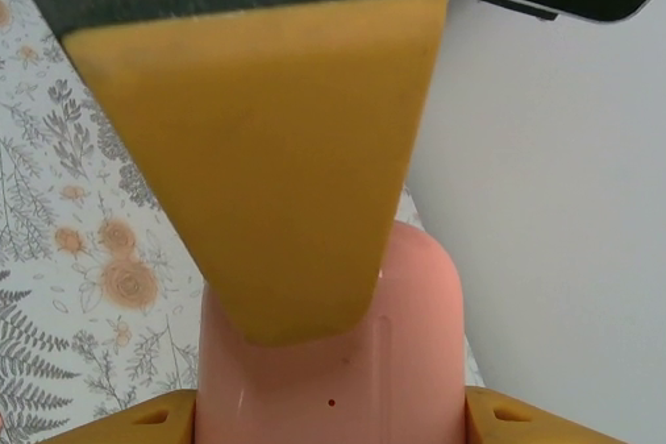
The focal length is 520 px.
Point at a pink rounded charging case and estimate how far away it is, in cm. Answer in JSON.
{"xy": [329, 442], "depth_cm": 7.6}
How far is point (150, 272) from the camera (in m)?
0.433
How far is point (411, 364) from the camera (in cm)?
7.9
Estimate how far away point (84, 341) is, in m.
0.369
